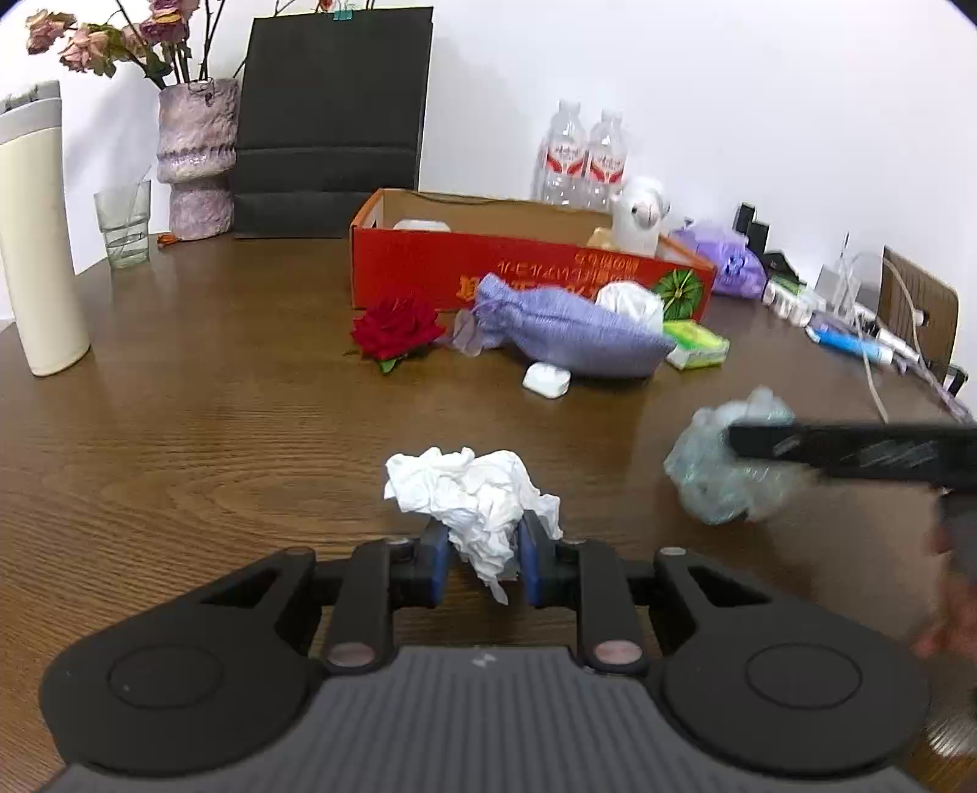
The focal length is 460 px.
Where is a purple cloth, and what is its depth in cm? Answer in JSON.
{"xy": [551, 323], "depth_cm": 27.8}
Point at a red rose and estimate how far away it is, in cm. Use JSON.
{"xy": [391, 329], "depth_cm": 27.9}
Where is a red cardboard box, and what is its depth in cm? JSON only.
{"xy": [530, 243], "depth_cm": 33.6}
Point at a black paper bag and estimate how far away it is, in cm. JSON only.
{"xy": [334, 94], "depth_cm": 44.0}
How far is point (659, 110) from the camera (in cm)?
57.2
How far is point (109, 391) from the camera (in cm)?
22.8
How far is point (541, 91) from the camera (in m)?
0.552
